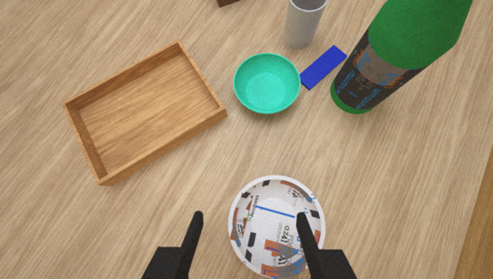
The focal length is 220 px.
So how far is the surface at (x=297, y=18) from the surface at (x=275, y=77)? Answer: 72 mm
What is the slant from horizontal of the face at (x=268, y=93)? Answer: 0°
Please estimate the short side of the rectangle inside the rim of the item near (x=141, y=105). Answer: 109 mm
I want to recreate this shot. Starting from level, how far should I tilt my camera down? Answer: 75°
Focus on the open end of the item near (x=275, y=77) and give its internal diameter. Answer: 78 mm
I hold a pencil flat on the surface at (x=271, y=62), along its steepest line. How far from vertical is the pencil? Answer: 31°
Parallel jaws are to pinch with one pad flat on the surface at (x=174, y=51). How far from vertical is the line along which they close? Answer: 90°
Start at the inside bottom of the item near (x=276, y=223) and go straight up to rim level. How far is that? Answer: 28 mm
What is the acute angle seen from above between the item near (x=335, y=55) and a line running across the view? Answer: 42°
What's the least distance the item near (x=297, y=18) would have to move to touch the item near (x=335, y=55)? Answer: 24 mm
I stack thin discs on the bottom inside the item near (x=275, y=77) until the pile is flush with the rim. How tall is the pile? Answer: 22 mm
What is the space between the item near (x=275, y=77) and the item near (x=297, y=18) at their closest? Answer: 36 mm
